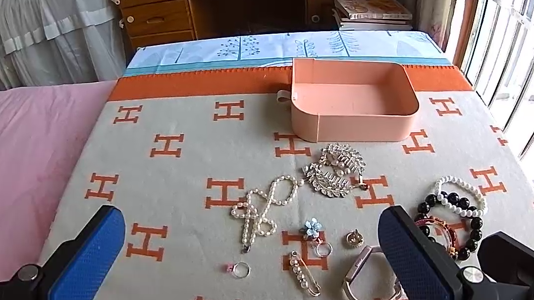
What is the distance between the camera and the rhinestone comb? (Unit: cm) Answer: 35.8
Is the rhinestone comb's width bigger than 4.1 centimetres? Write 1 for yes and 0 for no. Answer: 1
